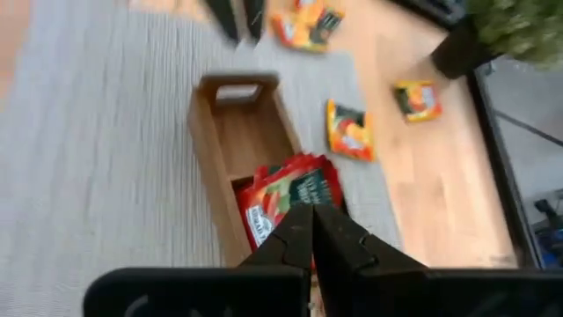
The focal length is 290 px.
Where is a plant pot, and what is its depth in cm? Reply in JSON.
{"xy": [460, 53], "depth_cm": 45.1}
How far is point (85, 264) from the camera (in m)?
0.196
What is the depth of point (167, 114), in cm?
26.5
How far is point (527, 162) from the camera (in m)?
2.019
